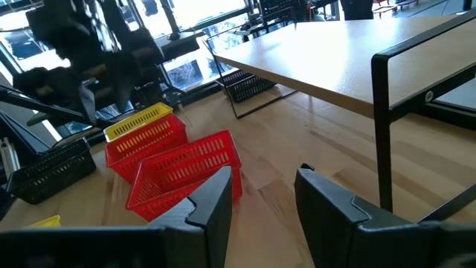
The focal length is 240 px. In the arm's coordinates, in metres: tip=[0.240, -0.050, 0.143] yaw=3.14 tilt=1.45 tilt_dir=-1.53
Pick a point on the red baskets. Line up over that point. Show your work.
Red baskets: pixel (182, 175)
Where the gripper would land: below the picture
Gap right in the picture ≈ -0.157 m
Gap up in the picture ≈ 0.236 m
Picture right, in the arm's axes = (cos(yaw), sin(yaw)) = (cos(3.14), sin(3.14)) = (-1.000, 0.002)
Picture up, in the arm's axes = (-sin(yaw), cos(yaw)) = (-0.002, -1.000)
Move = gap right × picture right + gap up × picture up = -0.157 × (-1.000, 0.002) + 0.236 × (-0.002, -1.000) = (0.157, -0.236) m
Goal = tip + move = (0.240, -0.050) + (0.157, -0.236) = (0.397, -0.286) m
Distance to move = √(0.157² + (-0.236)²) = 0.283 m
Already lined up (within 0.02 m)? 0.283 ≥ 0.02, so no
